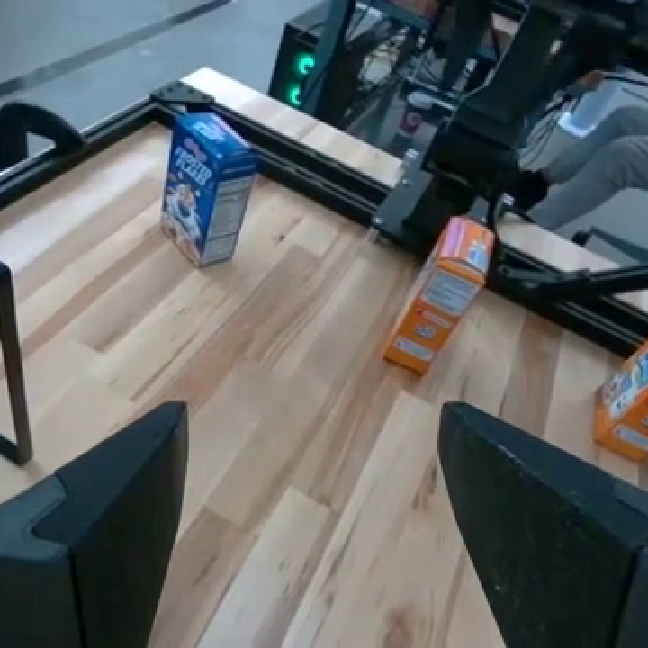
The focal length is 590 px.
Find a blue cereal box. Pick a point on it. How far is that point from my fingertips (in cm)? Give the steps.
Where the fingertips would meet: pixel (322, 431), depth ≈ 11.0 cm
Blue cereal box: pixel (211, 153), depth ≈ 49.3 cm
Forward = object depth − fingertip depth = 49.3 − 11.0 = 38.3 cm
Right of the fingertips ≈ -5.8 cm
Down from the fingertips ≈ -16.7 cm
Straight-line distance = √(forward² + right² + down²) = √(38.3² + (-5.8)² + (-16.7)²) = 42.2 cm
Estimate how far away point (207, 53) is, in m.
2.965
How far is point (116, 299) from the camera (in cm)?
51.8
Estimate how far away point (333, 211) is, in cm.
69.1
